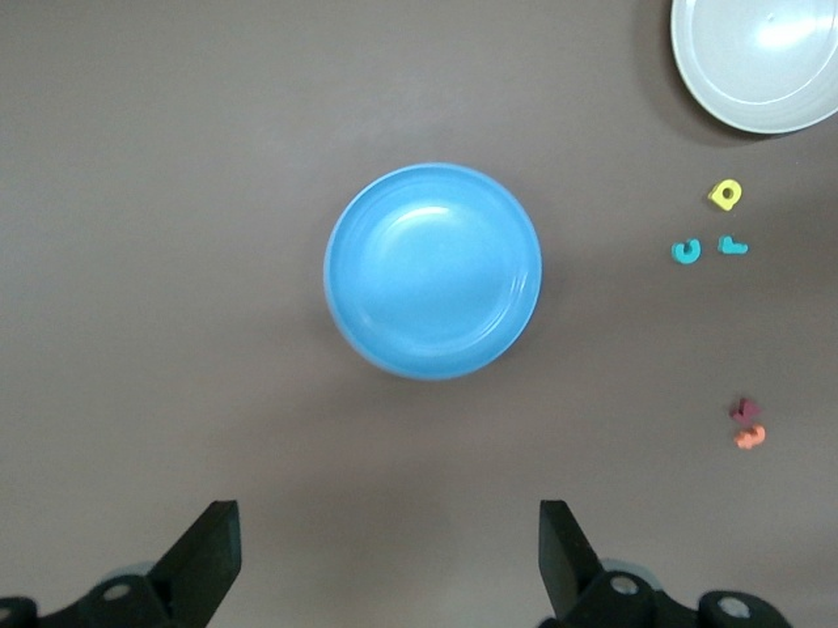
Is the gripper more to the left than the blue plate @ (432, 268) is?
yes

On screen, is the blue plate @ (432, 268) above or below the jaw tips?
above

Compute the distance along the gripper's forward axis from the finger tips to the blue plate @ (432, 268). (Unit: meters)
~0.323m

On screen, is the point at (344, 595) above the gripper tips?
no

